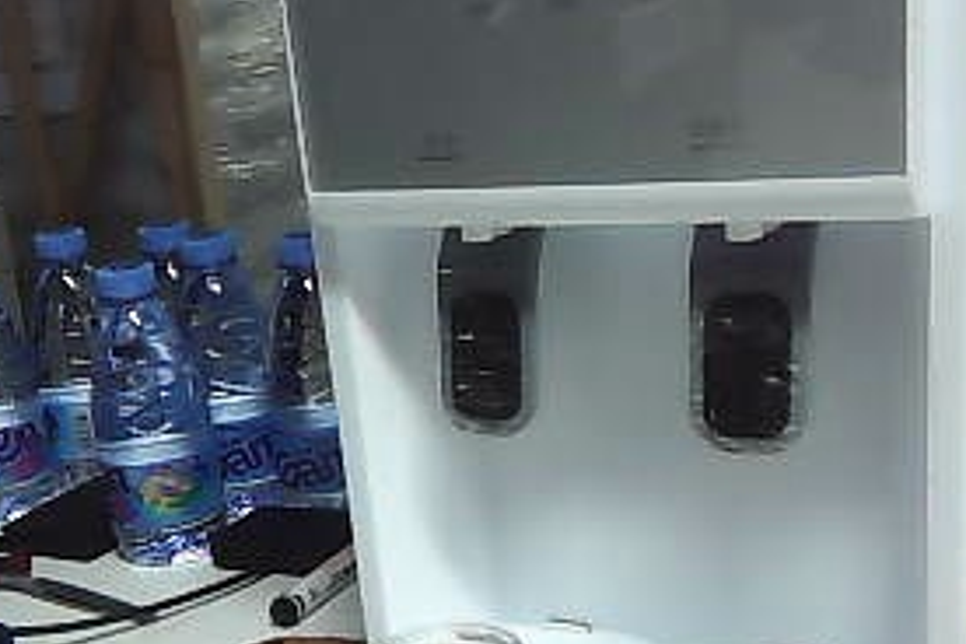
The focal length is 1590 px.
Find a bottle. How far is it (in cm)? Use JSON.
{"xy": [148, 400], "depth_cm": 87.2}
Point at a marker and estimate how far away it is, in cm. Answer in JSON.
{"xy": [306, 593], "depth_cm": 79.8}
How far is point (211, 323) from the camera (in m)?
0.935
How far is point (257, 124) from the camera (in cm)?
261.4
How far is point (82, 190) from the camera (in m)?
2.677
